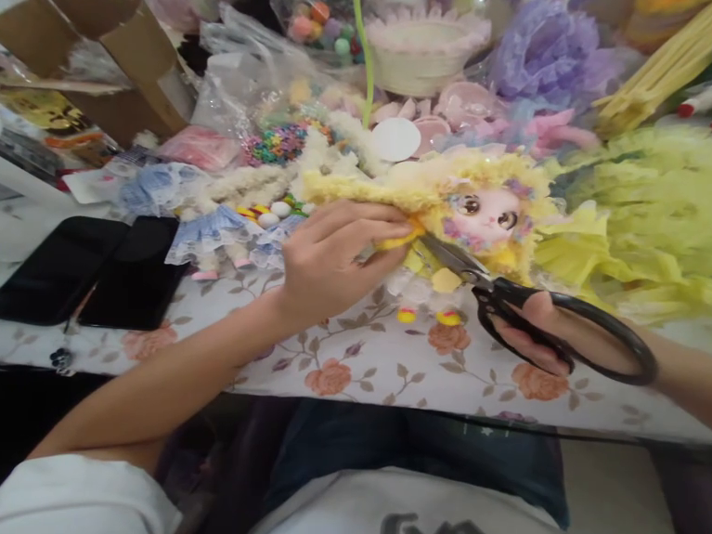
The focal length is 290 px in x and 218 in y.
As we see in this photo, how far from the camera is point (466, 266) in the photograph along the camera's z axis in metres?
0.196

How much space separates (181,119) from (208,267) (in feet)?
0.809

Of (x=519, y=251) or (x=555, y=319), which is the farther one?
(x=519, y=251)

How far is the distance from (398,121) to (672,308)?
35.2 cm

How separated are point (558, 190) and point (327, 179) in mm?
279

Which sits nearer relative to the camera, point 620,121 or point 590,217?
point 590,217

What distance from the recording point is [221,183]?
1.075 feet

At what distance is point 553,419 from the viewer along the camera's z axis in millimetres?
233

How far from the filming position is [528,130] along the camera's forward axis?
30.6 centimetres

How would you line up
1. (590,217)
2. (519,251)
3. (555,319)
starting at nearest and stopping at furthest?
1. (555,319)
2. (519,251)
3. (590,217)

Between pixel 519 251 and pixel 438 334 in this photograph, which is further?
pixel 438 334

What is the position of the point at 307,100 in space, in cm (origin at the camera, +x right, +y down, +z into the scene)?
(-5.6, -26.3, 37.8)

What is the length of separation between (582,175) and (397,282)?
0.280 m

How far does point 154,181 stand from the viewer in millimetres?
315

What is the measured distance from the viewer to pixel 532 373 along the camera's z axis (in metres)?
0.242

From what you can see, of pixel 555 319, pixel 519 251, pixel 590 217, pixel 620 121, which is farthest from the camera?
pixel 620 121

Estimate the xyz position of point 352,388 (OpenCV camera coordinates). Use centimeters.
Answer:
(-0.3, 14.3, 25.0)

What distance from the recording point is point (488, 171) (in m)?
0.174

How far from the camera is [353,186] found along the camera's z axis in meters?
0.192

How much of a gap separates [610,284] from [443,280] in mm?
224

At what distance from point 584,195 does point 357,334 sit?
31.1cm

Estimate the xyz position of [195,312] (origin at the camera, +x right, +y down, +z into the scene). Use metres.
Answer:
(-0.154, 0.060, 0.292)

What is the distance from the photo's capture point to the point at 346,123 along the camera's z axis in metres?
0.315
